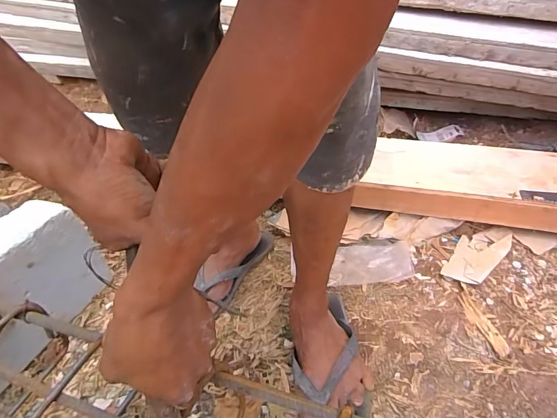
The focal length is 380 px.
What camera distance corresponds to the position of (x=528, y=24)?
876mm

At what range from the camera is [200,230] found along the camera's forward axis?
0.692 feet

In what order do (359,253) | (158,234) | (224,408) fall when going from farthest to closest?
1. (359,253)
2. (224,408)
3. (158,234)

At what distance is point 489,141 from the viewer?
99.4 centimetres

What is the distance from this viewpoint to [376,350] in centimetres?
57.0

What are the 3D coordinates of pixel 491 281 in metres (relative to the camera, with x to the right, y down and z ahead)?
(0.378, 0.129, 0.653)

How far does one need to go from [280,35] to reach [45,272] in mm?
666

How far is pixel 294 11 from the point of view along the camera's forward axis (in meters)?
0.131

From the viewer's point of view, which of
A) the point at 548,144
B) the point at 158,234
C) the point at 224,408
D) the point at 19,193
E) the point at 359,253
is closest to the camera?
the point at 158,234

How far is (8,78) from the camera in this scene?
232mm

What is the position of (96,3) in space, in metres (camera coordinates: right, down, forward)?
(-0.170, -0.193, 0.372)

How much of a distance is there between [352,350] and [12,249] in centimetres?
53.2

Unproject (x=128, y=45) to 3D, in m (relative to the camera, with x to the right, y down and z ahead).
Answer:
(-0.152, -0.167, 0.402)

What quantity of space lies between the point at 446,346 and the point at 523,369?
0.103 metres

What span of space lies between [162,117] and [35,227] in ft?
1.129

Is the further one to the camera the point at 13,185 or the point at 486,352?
the point at 13,185

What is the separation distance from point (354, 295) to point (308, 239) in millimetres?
254

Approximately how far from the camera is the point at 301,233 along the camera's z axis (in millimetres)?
468

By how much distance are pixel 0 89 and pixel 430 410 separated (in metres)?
0.560

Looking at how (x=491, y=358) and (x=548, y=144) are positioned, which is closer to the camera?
(x=491, y=358)

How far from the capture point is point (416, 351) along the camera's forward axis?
56.3 centimetres

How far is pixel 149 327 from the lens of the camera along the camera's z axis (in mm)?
257

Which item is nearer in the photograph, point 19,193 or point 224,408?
point 224,408
